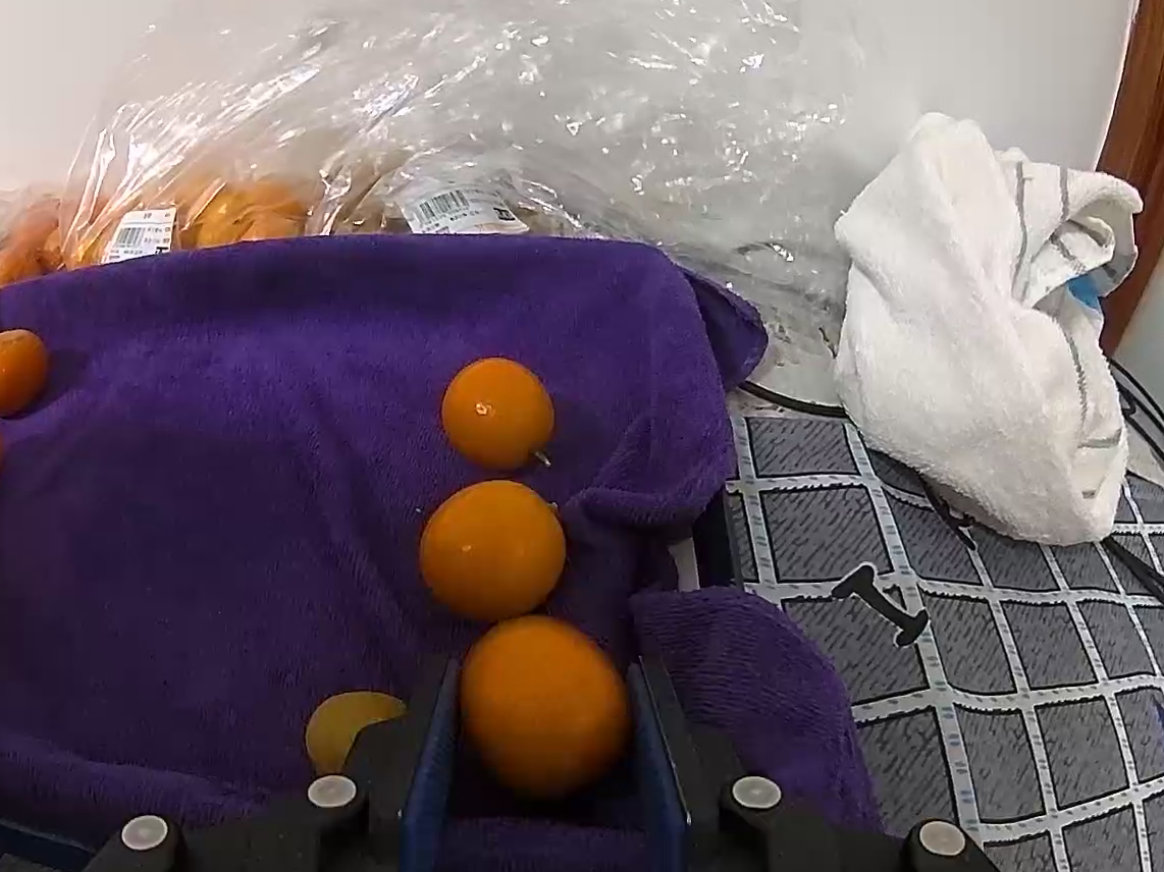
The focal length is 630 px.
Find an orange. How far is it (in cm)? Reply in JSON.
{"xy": [541, 706], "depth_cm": 10.9}
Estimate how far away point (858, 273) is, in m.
0.223
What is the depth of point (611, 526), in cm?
15.7
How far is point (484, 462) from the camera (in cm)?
17.9
